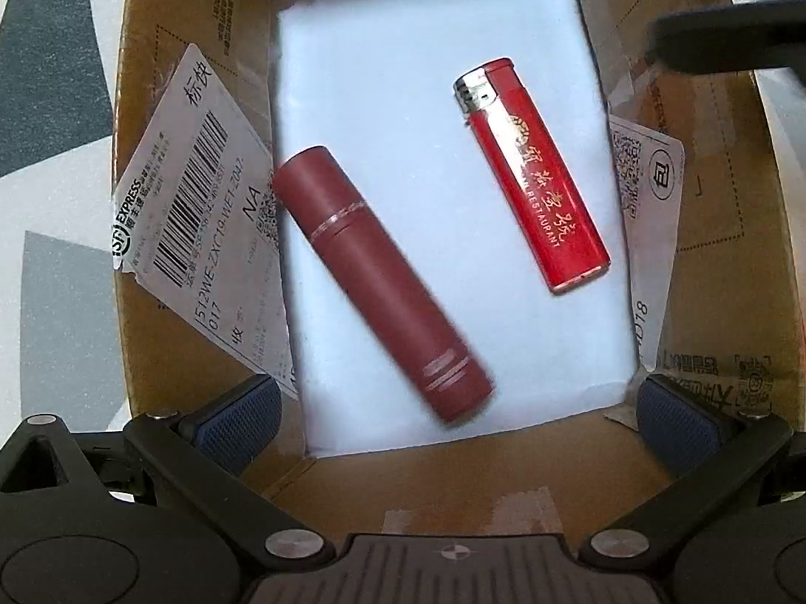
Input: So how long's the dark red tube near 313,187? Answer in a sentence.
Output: It's 11.0 cm long.
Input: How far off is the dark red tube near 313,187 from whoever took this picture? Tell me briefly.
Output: 18.3 cm.
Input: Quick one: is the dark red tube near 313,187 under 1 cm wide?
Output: no
